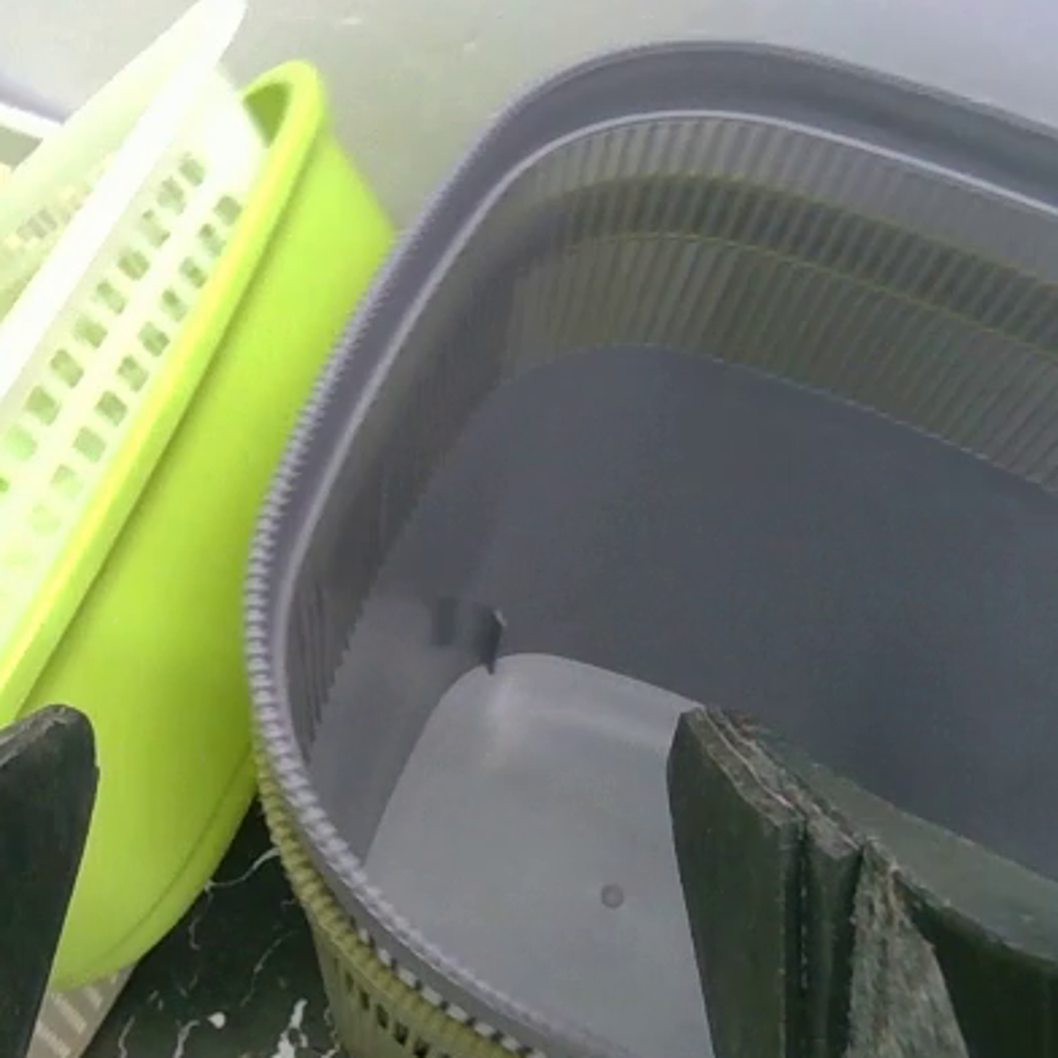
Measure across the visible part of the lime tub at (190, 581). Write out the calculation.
Actual size ≈ 22.7 cm
Opposite edges: (82, 984), (302, 76)
Size in pixels = sqrt((302 - 82)^2 + (984 - 76)^2) = 934 px
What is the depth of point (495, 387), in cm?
35.9
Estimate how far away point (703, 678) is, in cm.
51.4
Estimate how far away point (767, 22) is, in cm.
31.2
